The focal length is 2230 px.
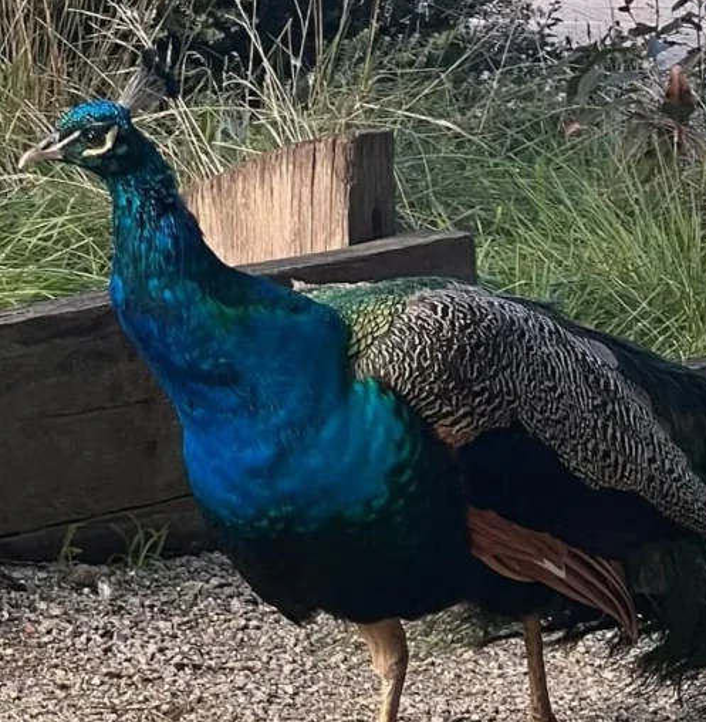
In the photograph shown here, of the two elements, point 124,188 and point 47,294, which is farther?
point 47,294

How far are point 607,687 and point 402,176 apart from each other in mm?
2485

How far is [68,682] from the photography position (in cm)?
468

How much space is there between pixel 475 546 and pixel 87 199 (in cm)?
290

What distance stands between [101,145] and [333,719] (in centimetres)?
144

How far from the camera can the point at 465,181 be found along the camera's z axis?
22.8 feet

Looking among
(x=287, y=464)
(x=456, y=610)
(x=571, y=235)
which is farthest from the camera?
(x=571, y=235)

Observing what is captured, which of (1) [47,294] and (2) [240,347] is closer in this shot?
(2) [240,347]

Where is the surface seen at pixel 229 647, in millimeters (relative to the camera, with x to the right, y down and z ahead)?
(-273, 631, 4914)

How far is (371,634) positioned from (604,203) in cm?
290

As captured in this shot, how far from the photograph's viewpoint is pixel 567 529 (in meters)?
3.84

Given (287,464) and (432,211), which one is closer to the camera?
(287,464)

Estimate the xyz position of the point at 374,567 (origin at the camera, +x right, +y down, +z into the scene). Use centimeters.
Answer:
(3, 34, 364)

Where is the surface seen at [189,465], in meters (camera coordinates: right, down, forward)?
(-0.27, 0.17, 3.73)

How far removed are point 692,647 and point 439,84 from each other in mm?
3520

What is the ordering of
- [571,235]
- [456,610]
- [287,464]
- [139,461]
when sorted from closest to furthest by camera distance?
[287,464]
[456,610]
[139,461]
[571,235]

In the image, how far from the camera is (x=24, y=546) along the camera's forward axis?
5198 millimetres

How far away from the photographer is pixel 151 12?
7088 mm

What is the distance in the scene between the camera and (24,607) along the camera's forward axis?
5010 mm

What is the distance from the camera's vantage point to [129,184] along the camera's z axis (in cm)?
367

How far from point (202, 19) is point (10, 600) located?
2857 mm

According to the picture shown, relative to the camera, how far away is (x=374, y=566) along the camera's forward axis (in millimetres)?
3641

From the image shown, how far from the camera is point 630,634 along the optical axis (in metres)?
4.04
